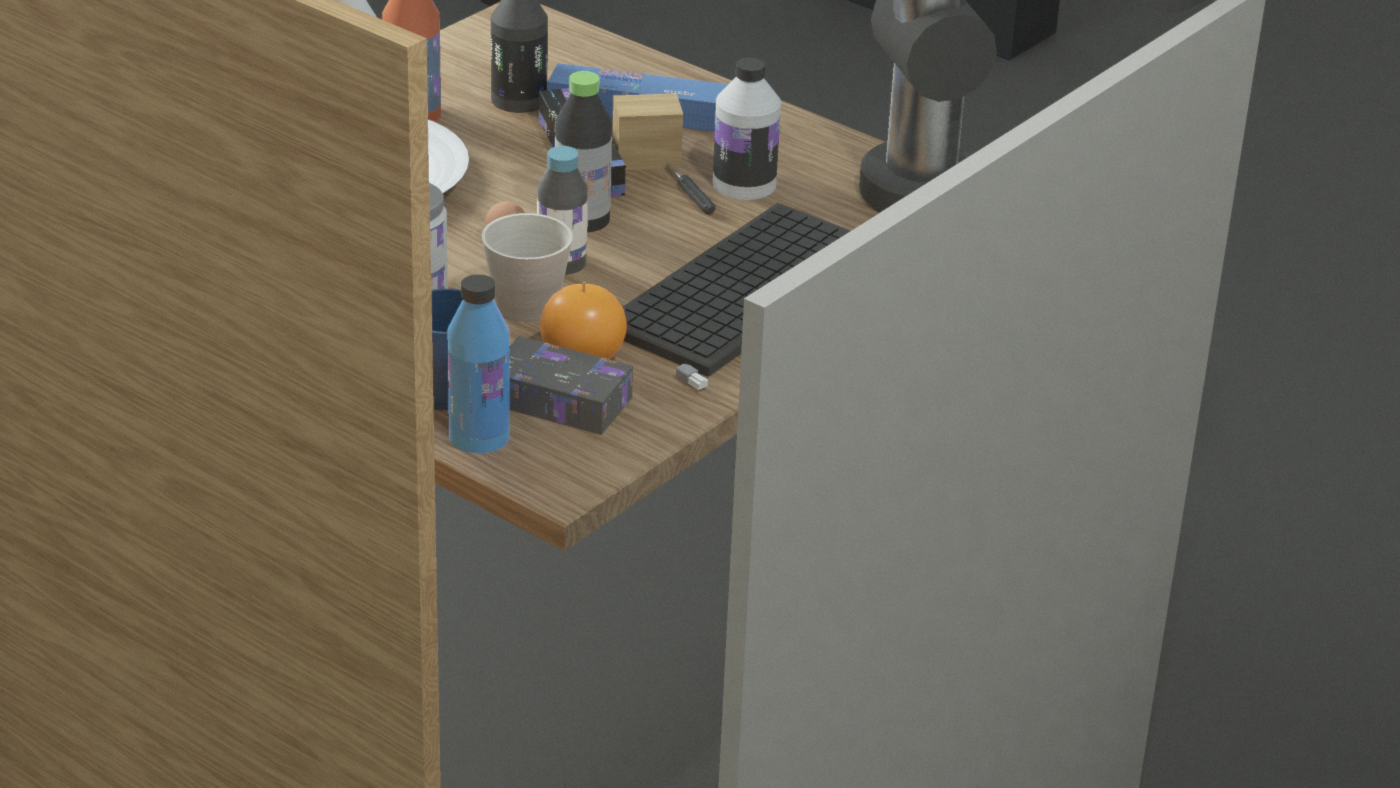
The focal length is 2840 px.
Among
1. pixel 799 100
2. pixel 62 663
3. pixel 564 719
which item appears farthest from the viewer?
pixel 799 100

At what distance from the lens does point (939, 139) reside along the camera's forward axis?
2925 mm

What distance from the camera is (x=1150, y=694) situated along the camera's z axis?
3.190m

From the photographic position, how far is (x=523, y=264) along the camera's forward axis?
270.9 cm

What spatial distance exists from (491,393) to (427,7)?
64.5 cm

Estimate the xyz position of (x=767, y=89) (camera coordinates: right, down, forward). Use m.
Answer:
(0.070, -0.315, 2.933)

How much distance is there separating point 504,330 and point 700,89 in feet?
2.190

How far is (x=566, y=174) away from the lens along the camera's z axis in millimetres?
2785

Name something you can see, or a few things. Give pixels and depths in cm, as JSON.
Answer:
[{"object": "bottle", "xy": [746, 134], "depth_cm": 293.3}]

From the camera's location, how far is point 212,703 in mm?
2608

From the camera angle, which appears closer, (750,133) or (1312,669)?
(750,133)

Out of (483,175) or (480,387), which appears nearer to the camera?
(480,387)

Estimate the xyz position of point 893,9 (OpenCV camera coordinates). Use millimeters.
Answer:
(197, -391, 2885)

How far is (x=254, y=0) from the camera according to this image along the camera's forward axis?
2142mm

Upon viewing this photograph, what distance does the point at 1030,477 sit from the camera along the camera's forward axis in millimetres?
2709

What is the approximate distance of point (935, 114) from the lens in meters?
2.906

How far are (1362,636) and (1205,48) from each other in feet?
3.949

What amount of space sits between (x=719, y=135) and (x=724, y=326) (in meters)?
0.295
